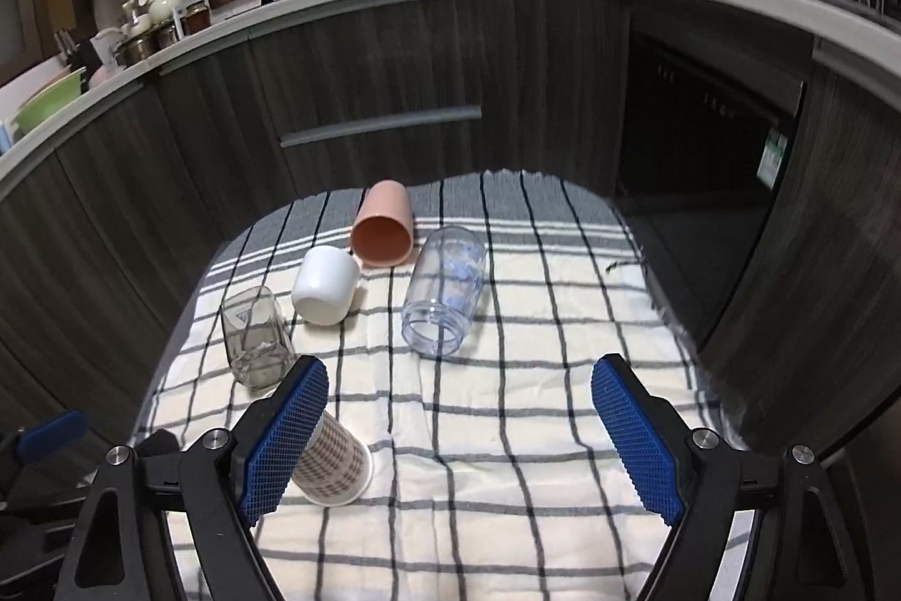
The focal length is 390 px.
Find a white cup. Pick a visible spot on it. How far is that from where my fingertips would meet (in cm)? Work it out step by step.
Where the fingertips would meet: at (462, 361), depth ≈ 12.9 cm
White cup: at (327, 279), depth ≈ 37.3 cm
Ahead = object depth − fingertip depth = 37.3 − 12.9 = 24.4 cm
Right of the fingertips ≈ -13.4 cm
Down from the fingertips ≈ -1.2 cm
Total distance = √(ahead² + right² + down²) = √(24.4² + (-13.4)² + (-1.2)²) = 27.9 cm
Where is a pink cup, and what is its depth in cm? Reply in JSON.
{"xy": [382, 228], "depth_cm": 45.7}
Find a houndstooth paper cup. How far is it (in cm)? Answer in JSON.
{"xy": [333, 471], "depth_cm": 23.1}
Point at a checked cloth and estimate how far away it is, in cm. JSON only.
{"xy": [500, 516], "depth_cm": 23.6}
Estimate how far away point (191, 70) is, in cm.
82.2
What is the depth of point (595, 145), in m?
1.054
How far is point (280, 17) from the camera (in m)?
0.773
